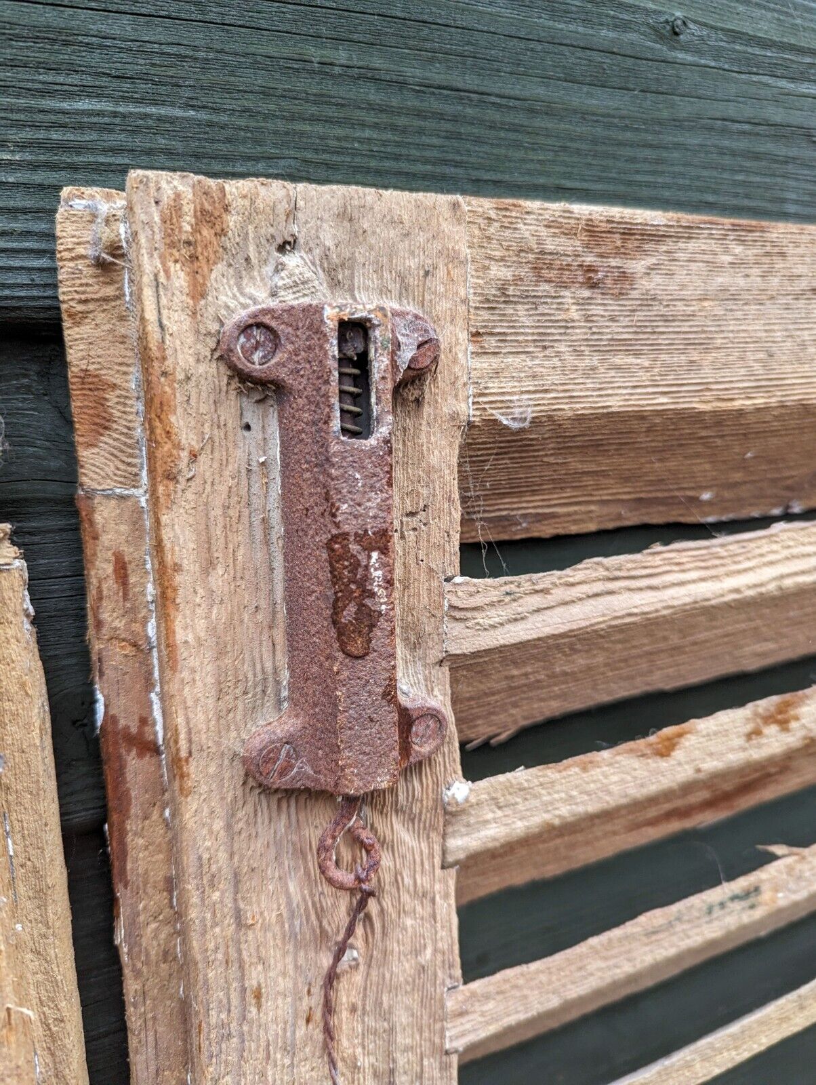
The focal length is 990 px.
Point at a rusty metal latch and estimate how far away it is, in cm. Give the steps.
Pixel: (337, 542)
Edges: (329, 307), (346, 793)
Size in pixels = √((346 − 329)² + (793 − 307)²) = 486 px
Real size ≈ 8.8 cm
Distance from the camera = focal length × real size ÷ size in pixels = 990 × 8.8 ÷ 486 = 17.9 cm
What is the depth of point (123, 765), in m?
0.189
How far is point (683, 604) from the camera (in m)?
0.248
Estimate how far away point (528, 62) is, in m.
0.212
